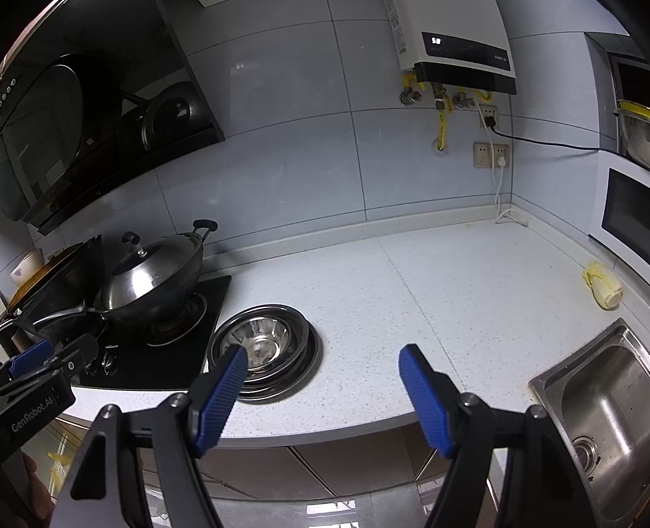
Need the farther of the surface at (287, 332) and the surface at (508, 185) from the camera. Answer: The surface at (508, 185)
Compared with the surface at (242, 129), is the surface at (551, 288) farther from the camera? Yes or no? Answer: No
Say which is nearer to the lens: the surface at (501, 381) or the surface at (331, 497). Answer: The surface at (501, 381)
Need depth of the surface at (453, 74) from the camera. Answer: Around 47.5 cm
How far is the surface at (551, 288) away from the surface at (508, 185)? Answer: Around 47.8 cm
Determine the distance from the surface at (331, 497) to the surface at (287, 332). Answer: Around 86.2 cm
